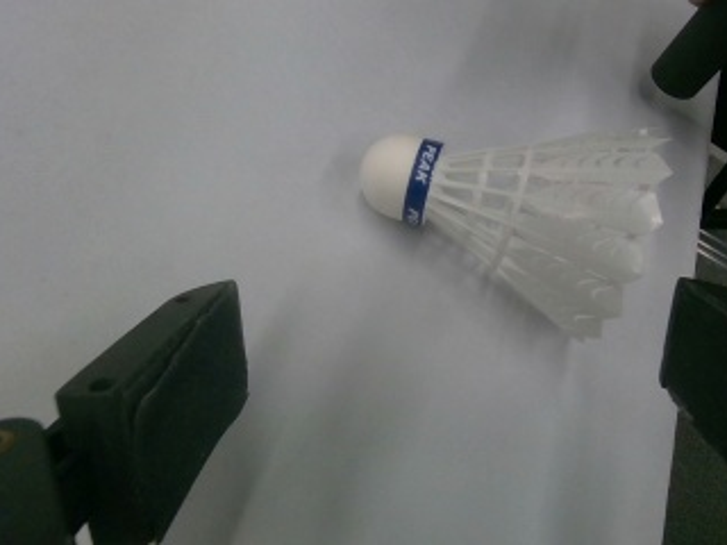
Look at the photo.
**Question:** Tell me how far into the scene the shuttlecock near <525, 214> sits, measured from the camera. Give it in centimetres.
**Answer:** Roughly 12.7 cm.

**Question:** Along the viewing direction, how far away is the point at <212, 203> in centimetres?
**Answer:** Roughly 14.7 cm.

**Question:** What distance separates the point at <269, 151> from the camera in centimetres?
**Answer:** Roughly 15.9 cm.

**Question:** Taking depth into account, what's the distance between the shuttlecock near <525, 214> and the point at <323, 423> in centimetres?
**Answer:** Roughly 7.6 cm.

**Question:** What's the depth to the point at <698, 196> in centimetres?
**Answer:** Roughly 20.7 cm.

